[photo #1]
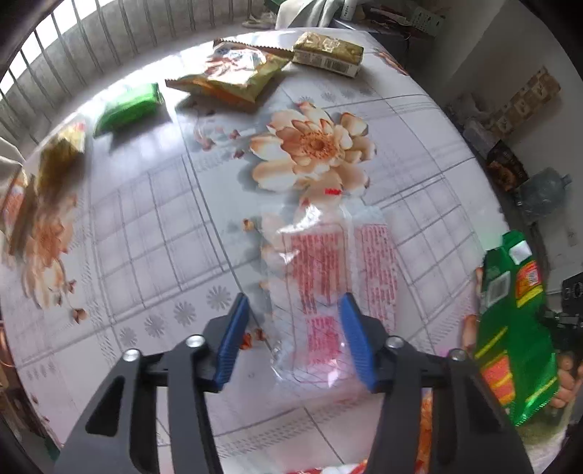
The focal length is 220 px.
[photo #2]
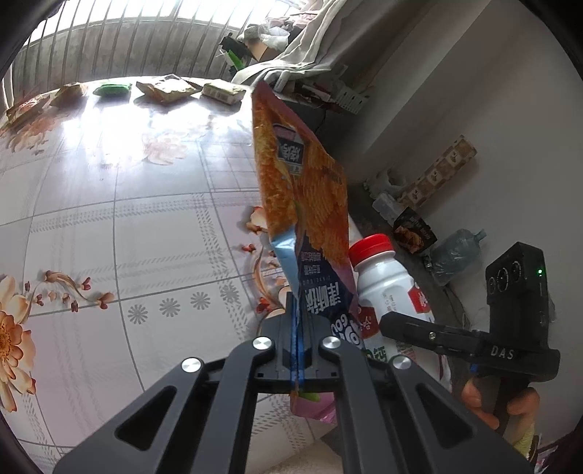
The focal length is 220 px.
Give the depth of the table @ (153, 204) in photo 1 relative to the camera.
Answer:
139 mm
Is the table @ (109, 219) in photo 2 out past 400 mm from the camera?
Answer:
no
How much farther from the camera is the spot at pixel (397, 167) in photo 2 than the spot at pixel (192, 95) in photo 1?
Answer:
1378 mm
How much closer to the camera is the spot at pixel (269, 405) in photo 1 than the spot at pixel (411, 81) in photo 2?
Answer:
731 mm
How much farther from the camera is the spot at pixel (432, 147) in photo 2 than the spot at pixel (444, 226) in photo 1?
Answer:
1146 mm
